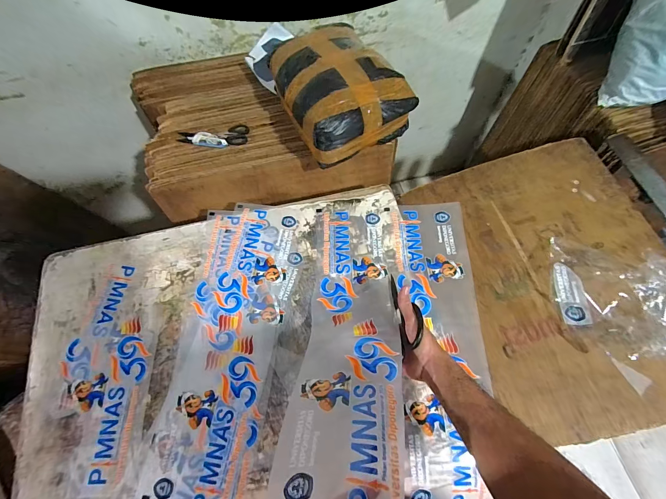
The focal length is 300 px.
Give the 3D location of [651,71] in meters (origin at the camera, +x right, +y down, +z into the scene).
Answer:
(0.720, -0.403, 0.689)

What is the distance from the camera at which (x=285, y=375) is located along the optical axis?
58.3cm

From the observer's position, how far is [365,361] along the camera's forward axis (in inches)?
18.72

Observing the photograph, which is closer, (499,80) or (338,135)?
(338,135)

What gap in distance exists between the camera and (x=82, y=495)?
0.519 m

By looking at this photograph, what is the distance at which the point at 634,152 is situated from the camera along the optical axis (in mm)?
647

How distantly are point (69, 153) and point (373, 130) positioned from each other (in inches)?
42.75

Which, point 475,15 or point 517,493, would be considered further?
point 475,15

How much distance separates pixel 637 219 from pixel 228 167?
883mm

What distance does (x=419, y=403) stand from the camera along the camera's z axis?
0.559 meters

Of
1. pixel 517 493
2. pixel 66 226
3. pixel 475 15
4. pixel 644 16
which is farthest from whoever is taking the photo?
pixel 66 226

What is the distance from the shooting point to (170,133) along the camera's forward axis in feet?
2.467

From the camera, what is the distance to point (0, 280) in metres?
0.911

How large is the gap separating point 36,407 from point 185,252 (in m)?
0.382

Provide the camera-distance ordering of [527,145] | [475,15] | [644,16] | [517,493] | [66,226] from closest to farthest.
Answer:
[517,493] < [644,16] < [475,15] < [527,145] < [66,226]

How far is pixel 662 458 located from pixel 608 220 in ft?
3.908

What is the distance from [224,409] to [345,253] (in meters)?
0.381

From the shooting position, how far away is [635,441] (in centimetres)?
116.8

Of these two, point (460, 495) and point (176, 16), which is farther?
point (176, 16)

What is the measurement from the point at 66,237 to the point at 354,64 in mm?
1246

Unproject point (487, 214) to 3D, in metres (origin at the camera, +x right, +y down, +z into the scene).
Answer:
(0.344, -0.078, 0.677)

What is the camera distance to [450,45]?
40.74 inches

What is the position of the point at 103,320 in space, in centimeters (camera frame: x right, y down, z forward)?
(-47.3, 14.6, 62.9)
